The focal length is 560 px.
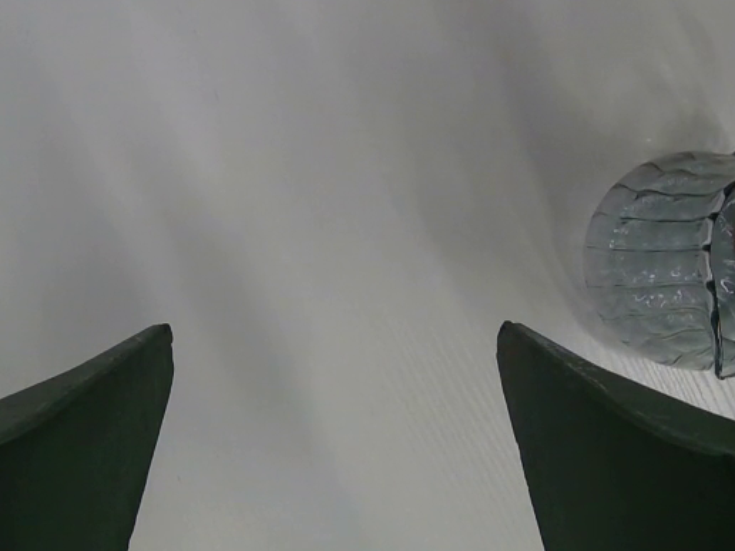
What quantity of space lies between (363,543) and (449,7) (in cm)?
30.4

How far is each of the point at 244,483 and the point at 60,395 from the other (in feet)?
0.80

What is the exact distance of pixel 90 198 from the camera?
319 mm

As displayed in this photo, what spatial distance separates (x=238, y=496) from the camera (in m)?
0.32

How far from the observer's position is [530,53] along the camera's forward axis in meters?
0.31

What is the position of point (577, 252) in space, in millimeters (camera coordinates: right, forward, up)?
(115, 310, 13)

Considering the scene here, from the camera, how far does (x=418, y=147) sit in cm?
31.3

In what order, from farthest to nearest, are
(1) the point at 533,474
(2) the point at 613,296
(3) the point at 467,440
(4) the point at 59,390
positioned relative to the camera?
(3) the point at 467,440, (2) the point at 613,296, (1) the point at 533,474, (4) the point at 59,390

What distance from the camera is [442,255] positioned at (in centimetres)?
31.2

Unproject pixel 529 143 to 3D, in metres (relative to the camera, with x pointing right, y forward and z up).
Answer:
(0.089, 0.311, 0.073)

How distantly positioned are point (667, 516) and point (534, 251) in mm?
245

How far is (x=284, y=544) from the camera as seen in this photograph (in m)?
0.31

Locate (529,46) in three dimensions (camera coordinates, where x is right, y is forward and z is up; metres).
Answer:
(0.090, 0.311, 0.128)

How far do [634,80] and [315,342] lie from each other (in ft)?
0.75

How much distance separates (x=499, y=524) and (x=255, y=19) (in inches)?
12.46

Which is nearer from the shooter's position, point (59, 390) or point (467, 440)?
point (59, 390)

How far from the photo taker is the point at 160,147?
0.32m

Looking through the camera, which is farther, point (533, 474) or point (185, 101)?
point (185, 101)

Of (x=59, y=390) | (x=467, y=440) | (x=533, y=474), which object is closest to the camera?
(x=59, y=390)

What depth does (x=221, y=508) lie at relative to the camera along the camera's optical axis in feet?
1.03

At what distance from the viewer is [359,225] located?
0.31 m

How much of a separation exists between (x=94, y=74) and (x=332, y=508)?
0.29 meters

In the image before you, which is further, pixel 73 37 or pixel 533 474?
pixel 73 37
